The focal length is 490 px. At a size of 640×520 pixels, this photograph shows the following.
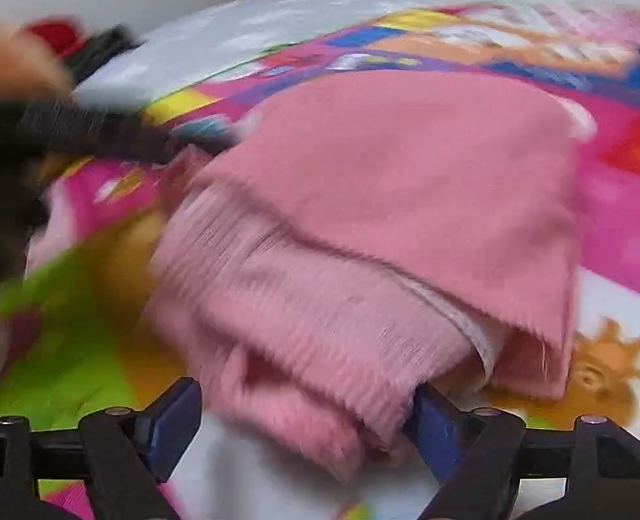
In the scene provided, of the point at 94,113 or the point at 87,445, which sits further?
the point at 94,113

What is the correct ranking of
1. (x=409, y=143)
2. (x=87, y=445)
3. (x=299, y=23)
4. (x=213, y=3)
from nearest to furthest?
(x=87, y=445) → (x=409, y=143) → (x=299, y=23) → (x=213, y=3)

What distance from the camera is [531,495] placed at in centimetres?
11.8

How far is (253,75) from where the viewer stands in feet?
1.977

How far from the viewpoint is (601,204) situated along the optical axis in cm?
23.7

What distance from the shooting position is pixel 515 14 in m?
0.641

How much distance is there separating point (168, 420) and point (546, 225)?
147 millimetres

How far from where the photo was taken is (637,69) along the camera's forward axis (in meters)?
0.395

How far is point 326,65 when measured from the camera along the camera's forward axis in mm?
556

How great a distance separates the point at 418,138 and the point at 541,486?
136 mm

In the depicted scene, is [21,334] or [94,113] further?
[21,334]

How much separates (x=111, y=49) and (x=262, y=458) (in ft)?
4.579

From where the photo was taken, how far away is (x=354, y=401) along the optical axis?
120 millimetres

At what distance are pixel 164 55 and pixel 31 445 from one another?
3.561 ft

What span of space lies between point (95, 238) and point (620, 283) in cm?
32.1

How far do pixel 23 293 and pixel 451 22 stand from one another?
2.113ft

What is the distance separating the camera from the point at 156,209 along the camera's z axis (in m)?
0.324

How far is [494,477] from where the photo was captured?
0.069 metres

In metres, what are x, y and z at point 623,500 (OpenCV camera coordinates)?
(0.046, 0.036, 0.057)

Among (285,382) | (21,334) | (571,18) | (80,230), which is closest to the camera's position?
(285,382)

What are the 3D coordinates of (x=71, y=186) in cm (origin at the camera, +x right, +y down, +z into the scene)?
(-24.4, -7.5, 43.4)

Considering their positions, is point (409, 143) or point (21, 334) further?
point (21, 334)

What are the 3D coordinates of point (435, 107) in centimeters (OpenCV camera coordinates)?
(5.1, -6.7, 20.3)
